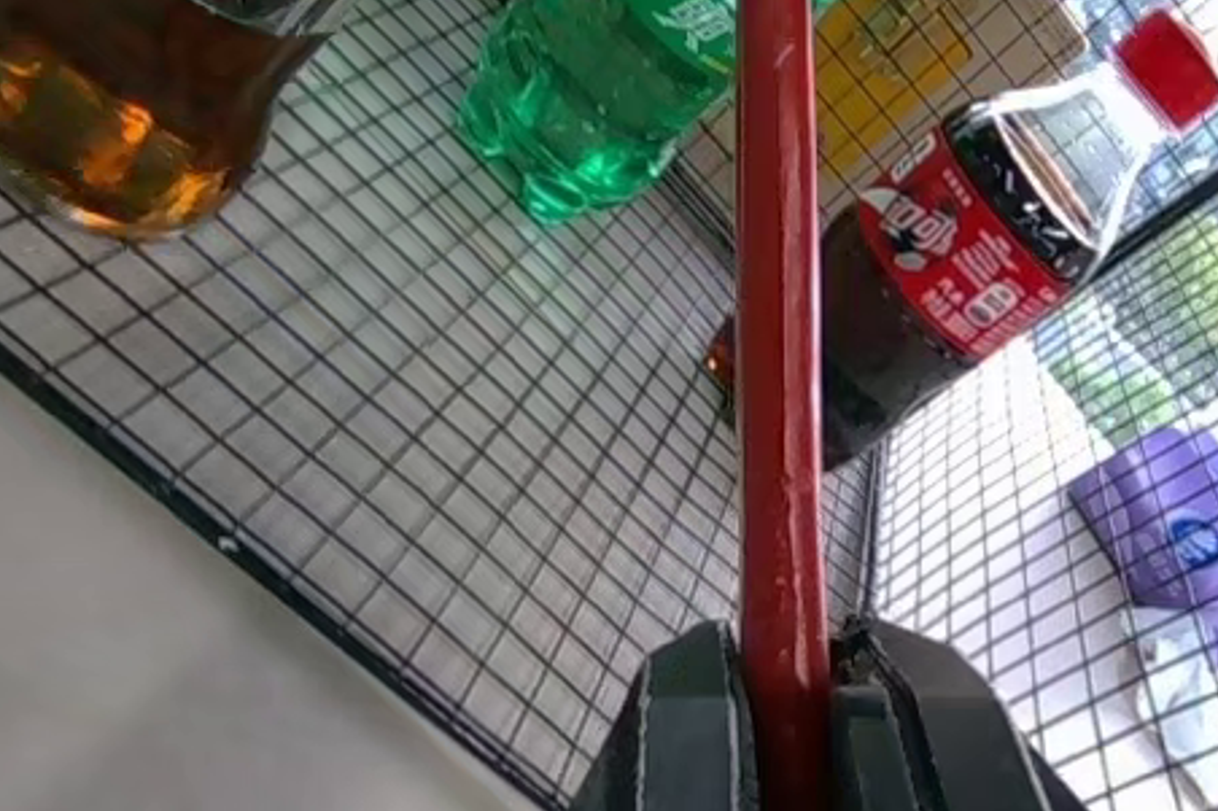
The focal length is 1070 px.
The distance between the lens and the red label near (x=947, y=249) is 27.9 centimetres.
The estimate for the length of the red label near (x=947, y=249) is 5.7 centimetres.
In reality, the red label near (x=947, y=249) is 2.9 centimetres wide.
